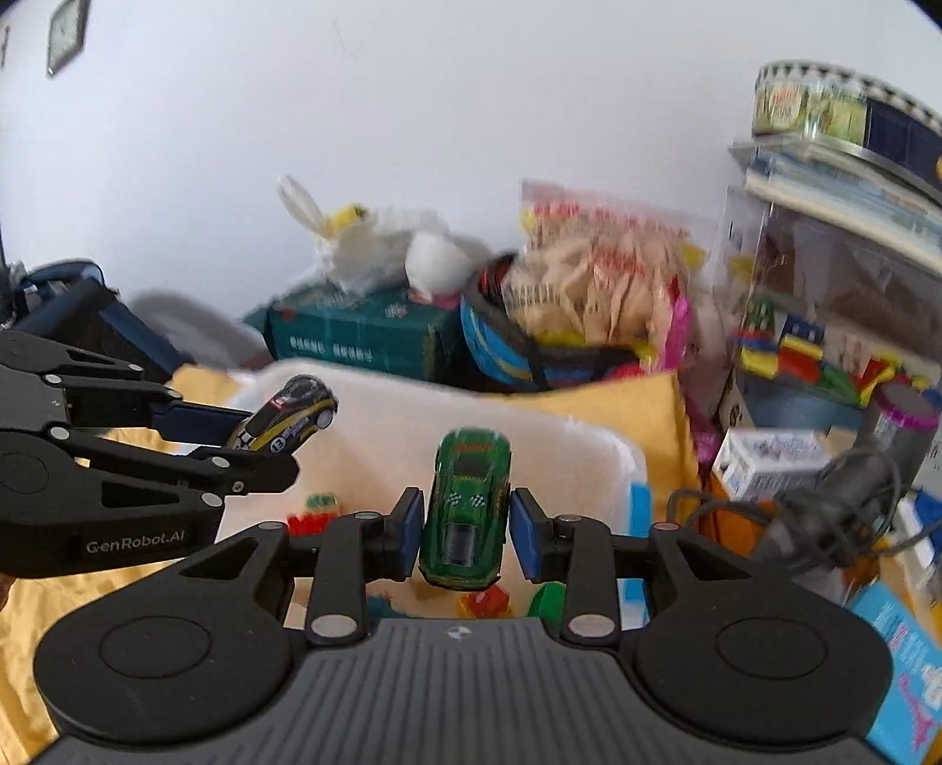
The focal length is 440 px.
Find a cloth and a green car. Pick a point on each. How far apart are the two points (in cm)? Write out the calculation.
Cloth: at (639, 407), depth ≈ 35.5 cm
Green car: at (465, 524), depth ≈ 12.4 cm
Offset in the image plane ≈ 15.0 cm
Depth offset = 35.5 - 12.4 = 23.1 cm
Distance = √(offset in the image plane² + depth offset²) = √(15.0² + 23.1²) = 27.5 cm
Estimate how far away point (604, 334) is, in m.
0.451
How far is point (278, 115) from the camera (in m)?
0.573
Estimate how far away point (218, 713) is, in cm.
3.3
